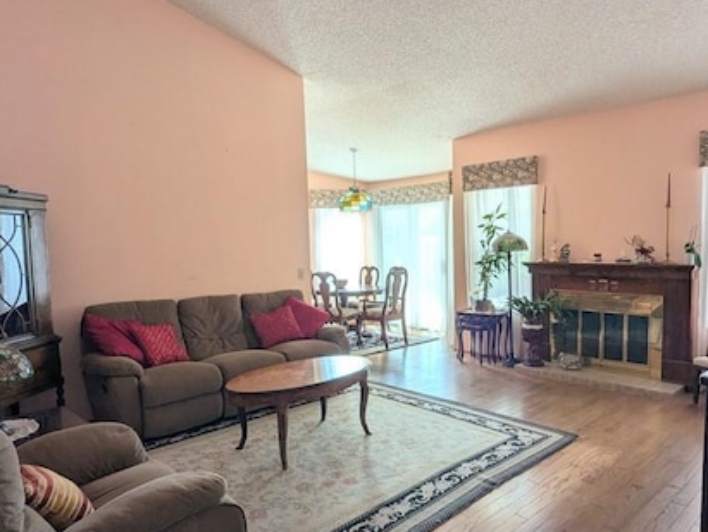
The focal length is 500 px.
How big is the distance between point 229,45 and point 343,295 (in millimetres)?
3525

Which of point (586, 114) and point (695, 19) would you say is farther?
point (586, 114)

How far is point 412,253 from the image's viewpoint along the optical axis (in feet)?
27.4

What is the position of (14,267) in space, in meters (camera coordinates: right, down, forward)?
(-2.01, 0.02, 3.14)

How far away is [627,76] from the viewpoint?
4.19 meters

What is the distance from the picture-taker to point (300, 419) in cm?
383

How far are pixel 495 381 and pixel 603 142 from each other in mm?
2661

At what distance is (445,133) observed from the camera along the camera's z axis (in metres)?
6.15

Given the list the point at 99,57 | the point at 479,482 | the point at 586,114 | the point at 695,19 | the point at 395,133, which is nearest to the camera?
the point at 479,482

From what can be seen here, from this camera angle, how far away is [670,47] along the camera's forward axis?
12.0 ft

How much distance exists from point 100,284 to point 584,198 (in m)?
4.58

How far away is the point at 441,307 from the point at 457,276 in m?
1.88

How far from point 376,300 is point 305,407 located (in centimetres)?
369

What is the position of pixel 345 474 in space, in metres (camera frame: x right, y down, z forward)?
(-0.04, 1.22, 2.85)

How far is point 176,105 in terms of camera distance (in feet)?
14.3

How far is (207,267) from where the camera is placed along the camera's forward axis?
458cm

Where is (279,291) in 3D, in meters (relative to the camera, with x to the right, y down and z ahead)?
(-0.72, 0.27, 4.99)

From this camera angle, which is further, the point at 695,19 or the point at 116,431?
the point at 695,19

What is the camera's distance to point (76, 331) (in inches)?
150

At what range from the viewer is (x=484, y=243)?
5.87 metres

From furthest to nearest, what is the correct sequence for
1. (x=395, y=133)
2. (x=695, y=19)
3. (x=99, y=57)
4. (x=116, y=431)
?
(x=395, y=133) > (x=99, y=57) > (x=695, y=19) > (x=116, y=431)

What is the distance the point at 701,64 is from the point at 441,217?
14.3 ft
